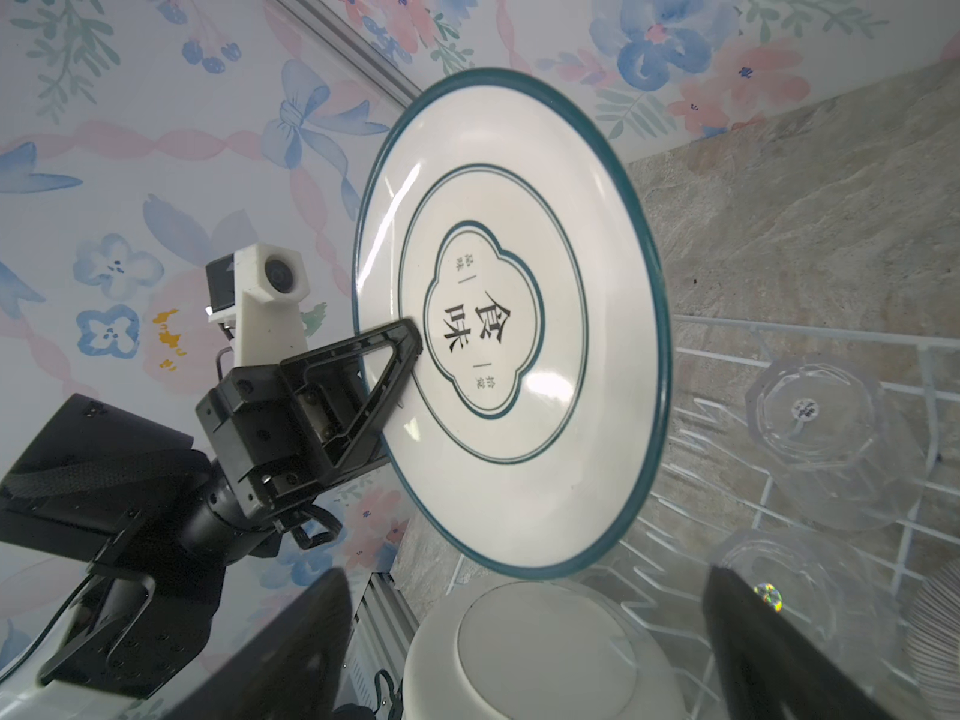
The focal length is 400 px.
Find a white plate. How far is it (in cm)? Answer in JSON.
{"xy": [504, 248], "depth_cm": 15.1}
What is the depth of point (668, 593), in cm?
35.2
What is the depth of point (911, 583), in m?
0.249
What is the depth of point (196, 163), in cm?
52.4
